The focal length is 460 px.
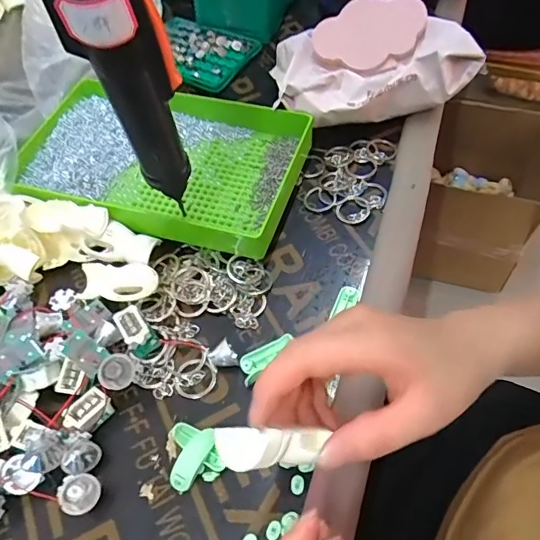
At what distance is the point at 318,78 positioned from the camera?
16.80 inches

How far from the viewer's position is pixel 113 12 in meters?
0.23

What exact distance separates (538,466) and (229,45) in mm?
515

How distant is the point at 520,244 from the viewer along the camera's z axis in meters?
0.97

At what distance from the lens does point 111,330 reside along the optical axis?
34.4 cm

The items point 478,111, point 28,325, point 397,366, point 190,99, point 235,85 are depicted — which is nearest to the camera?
point 397,366

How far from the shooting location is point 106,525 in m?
0.29

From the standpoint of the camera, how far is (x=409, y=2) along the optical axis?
433mm

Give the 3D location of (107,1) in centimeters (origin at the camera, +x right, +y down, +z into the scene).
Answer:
(-7.4, -12.4, 22.8)

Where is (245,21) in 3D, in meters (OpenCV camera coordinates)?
(-0.027, -0.288, 0.561)

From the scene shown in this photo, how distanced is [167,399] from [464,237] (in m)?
0.84

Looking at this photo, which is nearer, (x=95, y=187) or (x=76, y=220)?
(x=76, y=220)

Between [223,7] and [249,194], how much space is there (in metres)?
0.27

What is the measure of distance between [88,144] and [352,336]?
34.9 centimetres

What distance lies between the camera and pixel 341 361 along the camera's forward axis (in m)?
0.21

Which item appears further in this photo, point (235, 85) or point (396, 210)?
point (235, 85)

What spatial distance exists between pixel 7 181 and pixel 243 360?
0.24 meters

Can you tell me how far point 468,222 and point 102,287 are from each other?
810 mm

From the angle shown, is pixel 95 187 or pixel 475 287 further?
pixel 475 287

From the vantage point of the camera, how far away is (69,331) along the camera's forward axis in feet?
1.17

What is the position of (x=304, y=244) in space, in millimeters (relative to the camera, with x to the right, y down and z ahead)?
(30, -21, 395)

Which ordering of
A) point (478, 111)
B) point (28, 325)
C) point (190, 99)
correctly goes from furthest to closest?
point (478, 111)
point (190, 99)
point (28, 325)

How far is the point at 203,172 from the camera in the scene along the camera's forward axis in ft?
1.43
